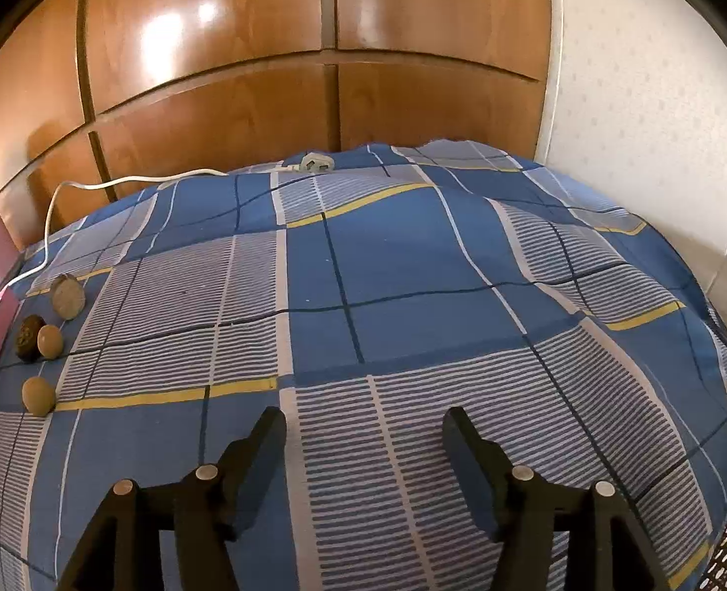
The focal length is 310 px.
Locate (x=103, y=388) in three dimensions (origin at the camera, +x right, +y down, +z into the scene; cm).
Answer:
(-15.1, 4.8, 12.3)

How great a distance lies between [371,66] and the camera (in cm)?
35.3

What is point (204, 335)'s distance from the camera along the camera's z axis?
15.5 centimetres

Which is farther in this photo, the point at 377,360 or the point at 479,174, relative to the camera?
the point at 479,174

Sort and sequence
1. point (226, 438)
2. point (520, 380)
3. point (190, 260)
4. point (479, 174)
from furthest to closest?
point (479, 174), point (190, 260), point (520, 380), point (226, 438)

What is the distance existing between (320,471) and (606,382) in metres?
0.143

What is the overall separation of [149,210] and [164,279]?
0.577 ft

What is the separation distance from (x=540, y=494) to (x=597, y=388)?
0.316 feet

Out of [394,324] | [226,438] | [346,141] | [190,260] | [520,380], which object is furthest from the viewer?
[346,141]

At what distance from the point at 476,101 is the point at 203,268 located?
0.476m

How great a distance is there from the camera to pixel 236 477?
2.59 inches

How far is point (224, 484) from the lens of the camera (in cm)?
6.2

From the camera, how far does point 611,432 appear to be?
96mm

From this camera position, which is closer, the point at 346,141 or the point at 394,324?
the point at 394,324

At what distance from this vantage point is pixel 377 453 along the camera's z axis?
0.106 metres

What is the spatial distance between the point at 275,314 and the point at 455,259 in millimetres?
127

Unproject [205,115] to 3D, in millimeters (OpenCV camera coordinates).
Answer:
(-224, -265, 341)

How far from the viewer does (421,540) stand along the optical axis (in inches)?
3.05

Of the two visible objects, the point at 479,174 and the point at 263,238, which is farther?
the point at 479,174

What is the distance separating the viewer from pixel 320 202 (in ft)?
0.827

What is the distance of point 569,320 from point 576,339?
0.048 feet

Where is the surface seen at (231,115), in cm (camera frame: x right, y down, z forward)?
(-18.5, -26.3, 35.4)

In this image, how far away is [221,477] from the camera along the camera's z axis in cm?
6.4
